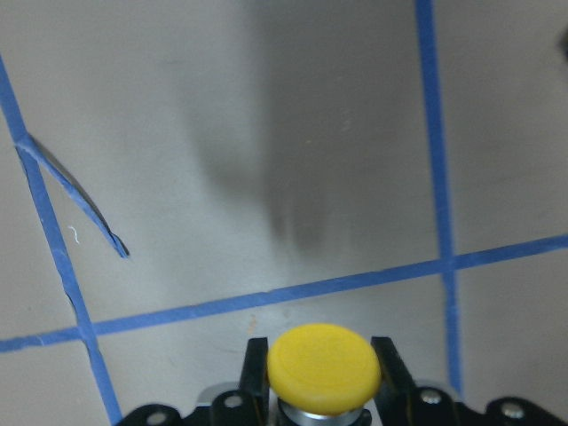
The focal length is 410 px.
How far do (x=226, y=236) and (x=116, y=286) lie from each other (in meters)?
0.079

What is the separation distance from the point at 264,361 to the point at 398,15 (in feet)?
0.645

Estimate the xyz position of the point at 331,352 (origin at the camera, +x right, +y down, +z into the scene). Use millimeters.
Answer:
(16, 49, 145)

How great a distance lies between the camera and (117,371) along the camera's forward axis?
0.283 meters

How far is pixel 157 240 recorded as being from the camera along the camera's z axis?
0.259 meters

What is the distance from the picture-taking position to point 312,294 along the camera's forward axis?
0.272 m

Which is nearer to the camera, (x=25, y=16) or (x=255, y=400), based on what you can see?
(x=255, y=400)

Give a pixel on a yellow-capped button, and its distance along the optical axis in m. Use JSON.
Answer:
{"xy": [324, 368], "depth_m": 0.137}

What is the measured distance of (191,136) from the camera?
243mm

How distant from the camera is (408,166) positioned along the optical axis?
25.2 centimetres

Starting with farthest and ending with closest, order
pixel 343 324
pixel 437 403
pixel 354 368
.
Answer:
pixel 343 324 → pixel 354 368 → pixel 437 403

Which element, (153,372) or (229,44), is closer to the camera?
(229,44)

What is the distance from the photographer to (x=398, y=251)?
10.46 inches

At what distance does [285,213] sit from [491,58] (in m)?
0.150

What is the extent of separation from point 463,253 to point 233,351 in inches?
6.55

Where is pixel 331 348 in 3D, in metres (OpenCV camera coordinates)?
(0.016, 0.048, 0.147)

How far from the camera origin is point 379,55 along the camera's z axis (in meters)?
0.235

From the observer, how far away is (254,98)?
0.784ft
